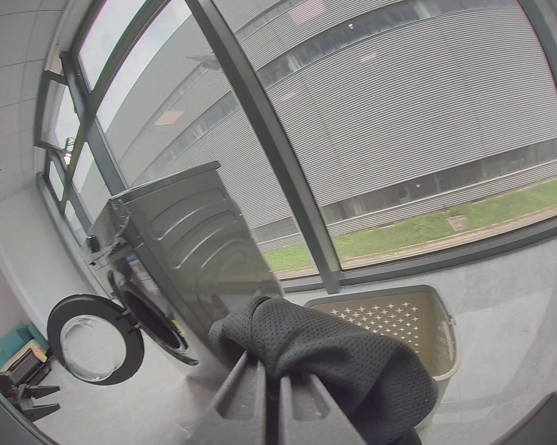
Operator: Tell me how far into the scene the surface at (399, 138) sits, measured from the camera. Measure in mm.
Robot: about 776 mm
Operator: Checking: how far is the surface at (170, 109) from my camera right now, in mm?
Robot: about 1085 mm
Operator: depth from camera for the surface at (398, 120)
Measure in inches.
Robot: about 29.5 in
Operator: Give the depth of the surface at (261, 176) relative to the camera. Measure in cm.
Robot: about 105.8 cm
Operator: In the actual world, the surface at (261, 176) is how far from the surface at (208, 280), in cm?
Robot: about 67.4 cm
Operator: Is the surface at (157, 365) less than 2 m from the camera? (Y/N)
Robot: Y
